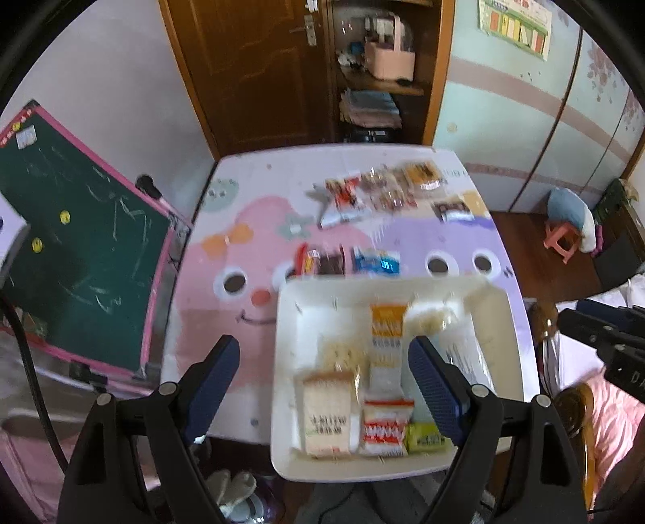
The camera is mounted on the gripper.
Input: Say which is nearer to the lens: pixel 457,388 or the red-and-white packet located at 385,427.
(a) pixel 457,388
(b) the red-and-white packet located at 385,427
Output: (a) pixel 457,388
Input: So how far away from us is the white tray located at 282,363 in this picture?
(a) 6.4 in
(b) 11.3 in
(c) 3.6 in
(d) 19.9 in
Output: (b) 11.3 in
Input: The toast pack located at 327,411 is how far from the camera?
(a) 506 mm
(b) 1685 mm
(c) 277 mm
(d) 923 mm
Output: (c) 277 mm
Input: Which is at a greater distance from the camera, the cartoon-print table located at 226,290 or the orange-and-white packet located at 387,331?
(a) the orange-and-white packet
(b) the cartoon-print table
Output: (b) the cartoon-print table
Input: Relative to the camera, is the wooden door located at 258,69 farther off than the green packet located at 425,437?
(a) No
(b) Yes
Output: (b) Yes
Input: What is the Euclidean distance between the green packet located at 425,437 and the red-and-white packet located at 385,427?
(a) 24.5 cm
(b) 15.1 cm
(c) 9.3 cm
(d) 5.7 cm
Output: (d) 5.7 cm
